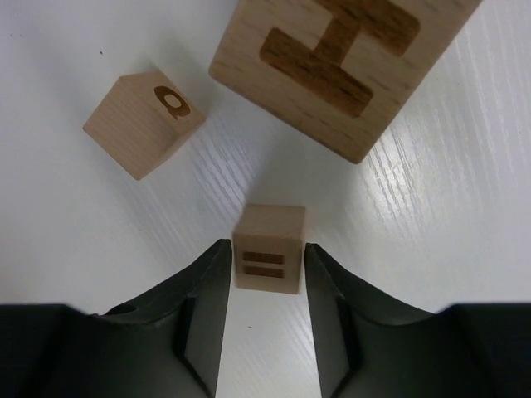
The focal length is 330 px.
**With the gripper opened to 40 mm, will the cube located at (268,235) fit between the fingers?**
yep

**Tell me how far into the scene the wood block located at (144,119) sits, measured from the camera. Give it in mm.**
121

**Give the depth of the cube located at (268,235) relative to the camera. Give it in mm.**
135

